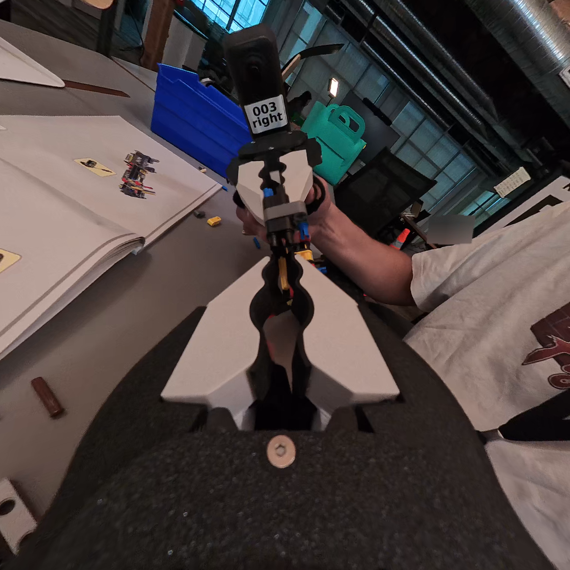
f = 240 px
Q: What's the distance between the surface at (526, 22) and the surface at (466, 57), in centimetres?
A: 192 cm
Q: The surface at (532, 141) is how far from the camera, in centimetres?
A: 429 cm
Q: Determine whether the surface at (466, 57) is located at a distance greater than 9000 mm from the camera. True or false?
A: false
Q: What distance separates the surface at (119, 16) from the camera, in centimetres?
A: 392 cm
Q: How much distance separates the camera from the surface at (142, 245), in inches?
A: 9 in
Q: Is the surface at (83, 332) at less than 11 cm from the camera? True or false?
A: false
